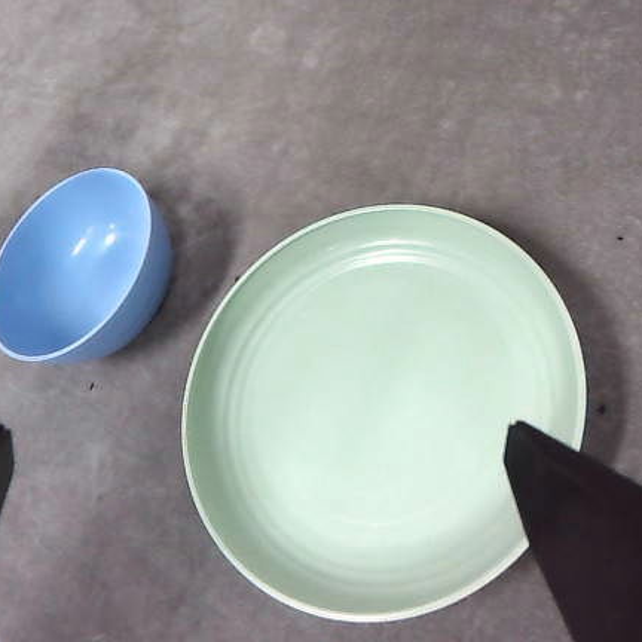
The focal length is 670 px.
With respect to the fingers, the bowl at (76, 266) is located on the left.
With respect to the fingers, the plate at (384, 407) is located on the right.
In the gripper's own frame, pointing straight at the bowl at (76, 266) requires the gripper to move down.
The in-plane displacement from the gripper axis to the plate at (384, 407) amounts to 6.1 cm to the right and 10.5 cm down.
